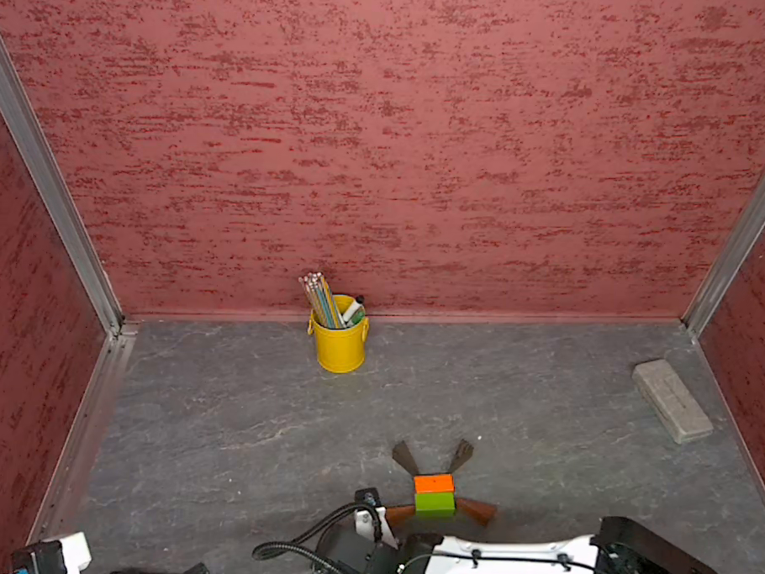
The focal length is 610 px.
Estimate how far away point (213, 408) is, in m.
1.09
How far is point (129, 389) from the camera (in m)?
1.12
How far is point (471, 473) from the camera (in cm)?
101.6
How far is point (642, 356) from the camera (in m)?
1.19
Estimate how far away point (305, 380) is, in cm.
114.0
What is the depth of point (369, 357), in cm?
117.3
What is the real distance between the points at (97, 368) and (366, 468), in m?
0.60
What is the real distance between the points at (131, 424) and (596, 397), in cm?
83.7
